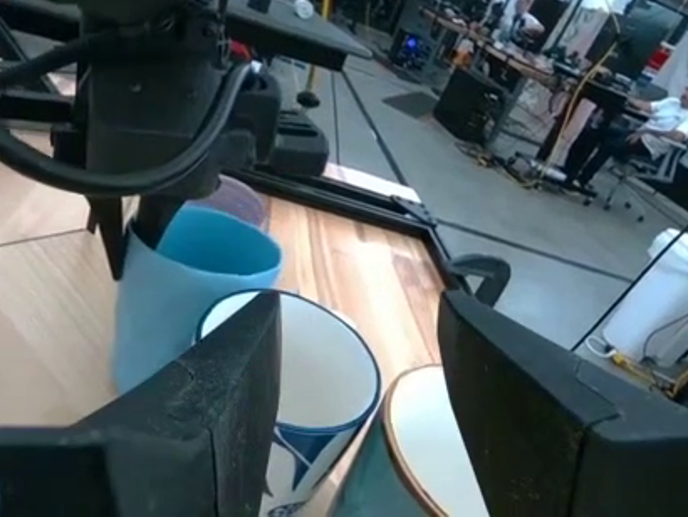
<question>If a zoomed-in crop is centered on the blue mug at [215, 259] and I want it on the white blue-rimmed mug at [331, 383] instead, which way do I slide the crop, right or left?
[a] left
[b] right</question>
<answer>b</answer>
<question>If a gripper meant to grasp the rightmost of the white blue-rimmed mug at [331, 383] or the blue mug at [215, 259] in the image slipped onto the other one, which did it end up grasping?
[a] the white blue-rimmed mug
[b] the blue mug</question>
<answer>b</answer>
